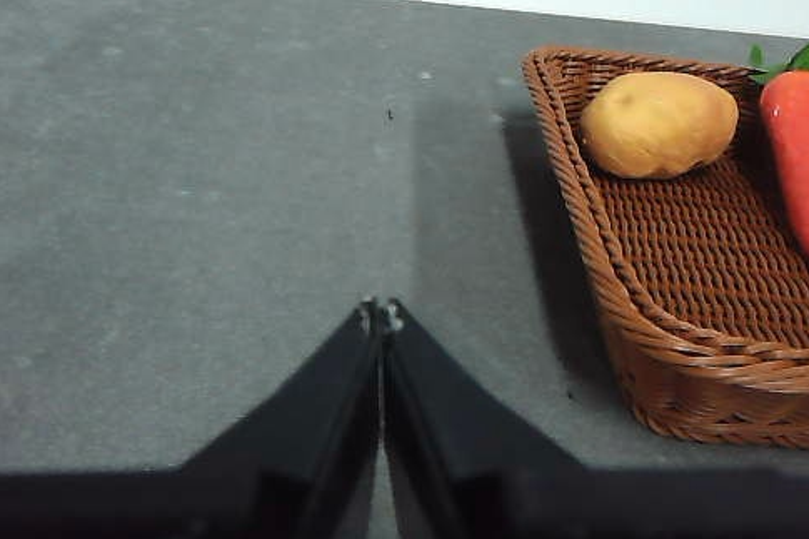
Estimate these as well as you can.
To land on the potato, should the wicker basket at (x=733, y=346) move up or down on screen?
up
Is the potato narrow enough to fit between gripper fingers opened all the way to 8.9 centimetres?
yes
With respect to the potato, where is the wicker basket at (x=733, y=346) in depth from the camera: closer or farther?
closer
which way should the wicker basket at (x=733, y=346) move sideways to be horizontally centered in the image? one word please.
left
